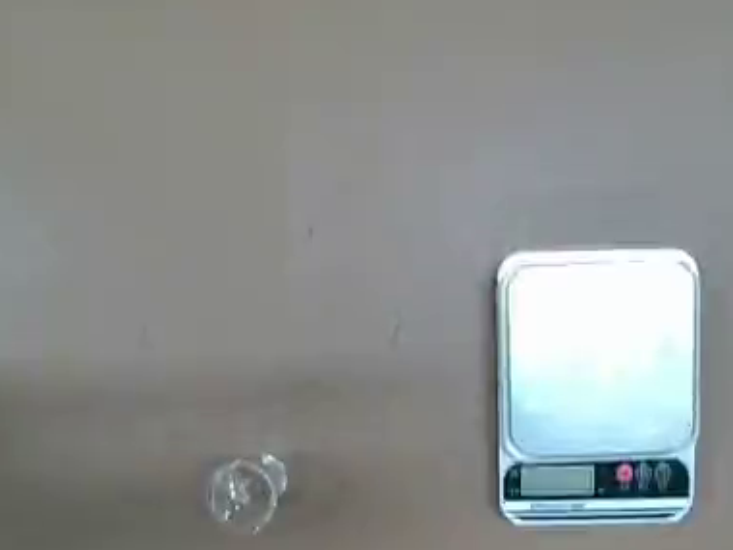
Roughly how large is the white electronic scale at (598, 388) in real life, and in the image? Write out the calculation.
Real size ≈ 20.5 cm
Edge pixels: (597, 249), (597, 523)
Size in the image = 523 - 249 = 274 px
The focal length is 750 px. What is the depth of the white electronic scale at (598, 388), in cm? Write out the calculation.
Distance from the camera = focal length × real size / size in the image = 750 × 20.5 / 274 = 56.1 cm
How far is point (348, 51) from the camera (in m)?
0.542
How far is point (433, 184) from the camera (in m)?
0.554
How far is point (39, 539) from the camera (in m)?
0.590
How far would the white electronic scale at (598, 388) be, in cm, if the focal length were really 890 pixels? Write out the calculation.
Distance from the camera = focal length × real size / size in the image = 890 × 20.5 / 274 = 66.6 cm
